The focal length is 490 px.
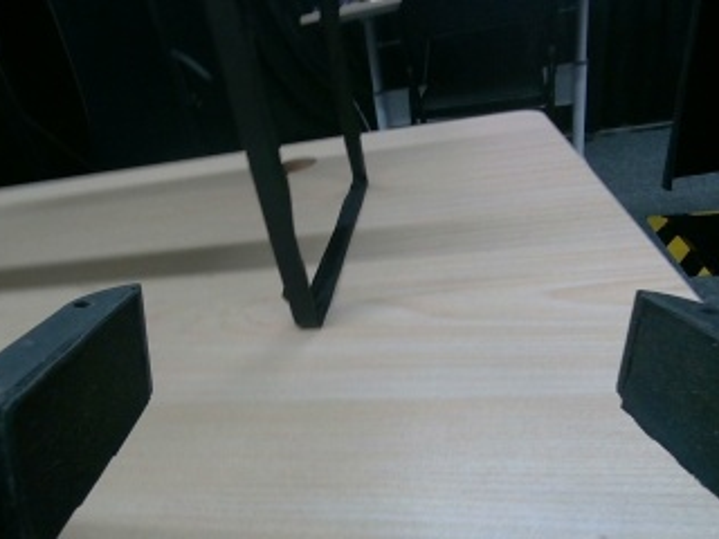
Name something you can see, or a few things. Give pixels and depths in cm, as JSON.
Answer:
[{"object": "V-shaped black leg", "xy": [335, 257], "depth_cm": 29.3}]

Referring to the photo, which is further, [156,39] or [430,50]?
[430,50]

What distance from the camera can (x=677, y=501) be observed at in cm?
14.0

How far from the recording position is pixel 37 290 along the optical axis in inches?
13.18

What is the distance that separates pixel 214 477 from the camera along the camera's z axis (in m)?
0.171

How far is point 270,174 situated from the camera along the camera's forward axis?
7.68 inches

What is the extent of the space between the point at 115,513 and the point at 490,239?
0.228 meters

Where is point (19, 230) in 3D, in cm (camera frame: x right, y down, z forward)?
(-34.3, -4.0, 47.3)

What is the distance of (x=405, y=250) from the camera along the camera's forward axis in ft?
0.967

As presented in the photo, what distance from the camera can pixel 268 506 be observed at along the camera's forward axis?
0.517 feet

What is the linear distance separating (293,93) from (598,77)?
4.294 feet

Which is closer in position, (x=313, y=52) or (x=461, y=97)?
(x=461, y=97)

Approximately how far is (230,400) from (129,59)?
1748 mm

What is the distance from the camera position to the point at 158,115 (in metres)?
1.691

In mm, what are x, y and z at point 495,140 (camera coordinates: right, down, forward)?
(124, -118, 453)

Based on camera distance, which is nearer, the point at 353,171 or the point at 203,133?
the point at 353,171

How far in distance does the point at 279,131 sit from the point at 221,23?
2.301 m

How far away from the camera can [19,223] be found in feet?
1.623
